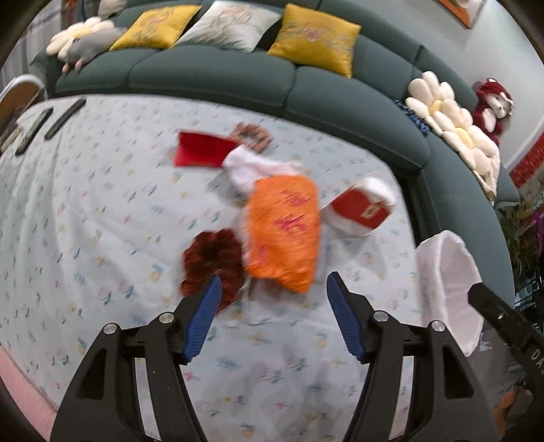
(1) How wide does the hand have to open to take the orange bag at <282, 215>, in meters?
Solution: roughly 0.078 metres
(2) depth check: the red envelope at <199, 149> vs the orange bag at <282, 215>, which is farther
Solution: The more distant is the red envelope.
